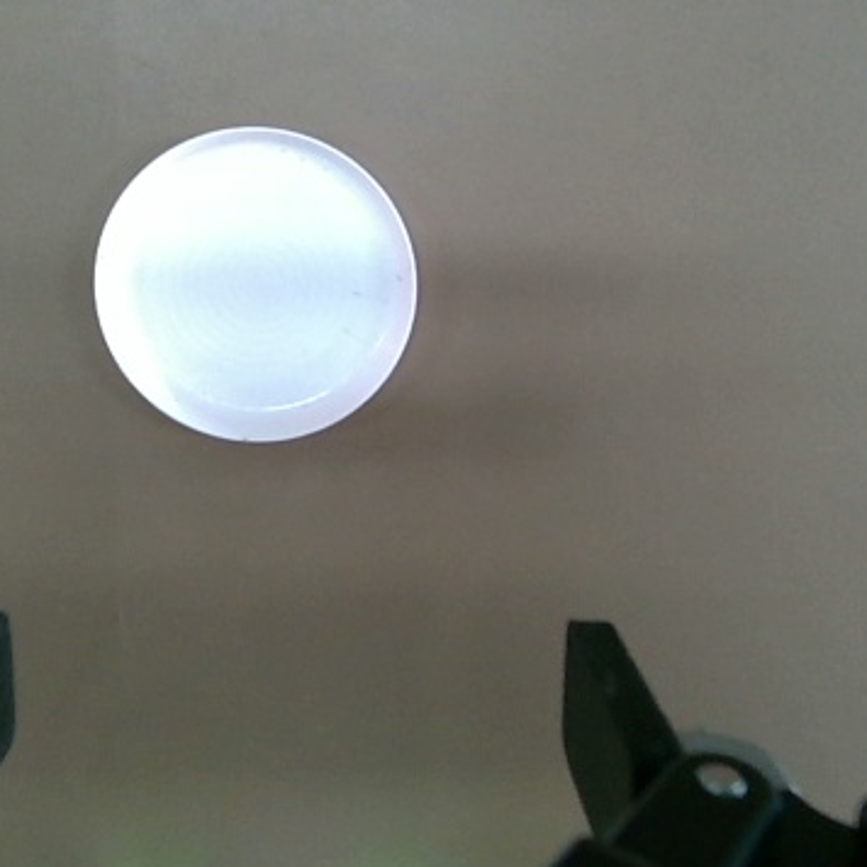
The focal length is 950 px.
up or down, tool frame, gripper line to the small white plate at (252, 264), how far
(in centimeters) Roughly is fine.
3 up

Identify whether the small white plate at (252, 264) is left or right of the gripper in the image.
left

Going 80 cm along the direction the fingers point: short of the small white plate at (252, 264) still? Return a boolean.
false

